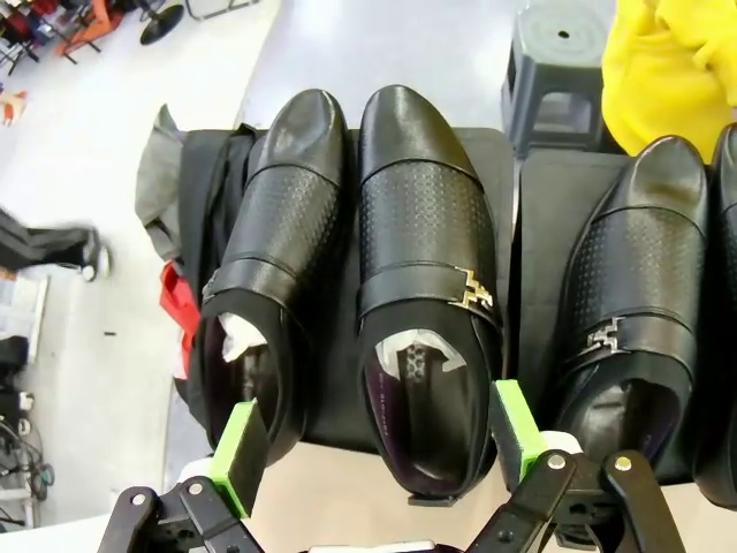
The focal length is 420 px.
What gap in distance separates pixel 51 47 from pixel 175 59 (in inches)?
88.86

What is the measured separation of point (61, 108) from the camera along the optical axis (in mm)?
2233

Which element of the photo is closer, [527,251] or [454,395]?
[454,395]

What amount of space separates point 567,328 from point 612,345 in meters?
0.05

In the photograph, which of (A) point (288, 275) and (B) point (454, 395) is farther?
(A) point (288, 275)

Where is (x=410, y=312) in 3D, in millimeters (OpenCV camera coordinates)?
(19, 14, 207)

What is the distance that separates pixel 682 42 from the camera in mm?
284

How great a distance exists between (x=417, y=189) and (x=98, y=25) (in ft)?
11.42

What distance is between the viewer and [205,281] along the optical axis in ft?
2.57

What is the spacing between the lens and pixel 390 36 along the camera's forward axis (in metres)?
1.59

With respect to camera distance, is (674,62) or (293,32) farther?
(293,32)

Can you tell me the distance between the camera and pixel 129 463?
4.860 feet

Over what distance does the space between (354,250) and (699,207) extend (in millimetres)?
249

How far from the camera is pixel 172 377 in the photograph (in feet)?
4.96

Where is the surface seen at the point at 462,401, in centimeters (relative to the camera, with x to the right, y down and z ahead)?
(4.7, 6.1, 20.8)

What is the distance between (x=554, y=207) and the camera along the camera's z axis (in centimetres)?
26.4

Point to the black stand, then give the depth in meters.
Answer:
[532,232], 0.269 meters

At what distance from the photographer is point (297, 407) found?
272mm
